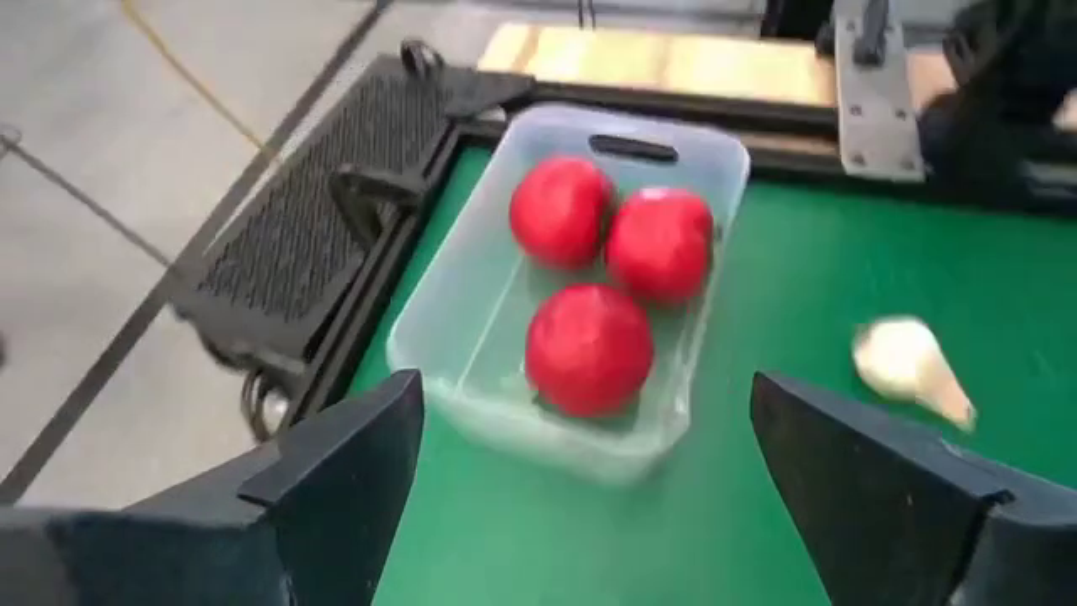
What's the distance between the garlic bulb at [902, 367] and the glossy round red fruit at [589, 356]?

15.9 centimeters

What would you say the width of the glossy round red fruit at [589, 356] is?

6.5 centimeters

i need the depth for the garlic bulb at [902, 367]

27.2 centimeters

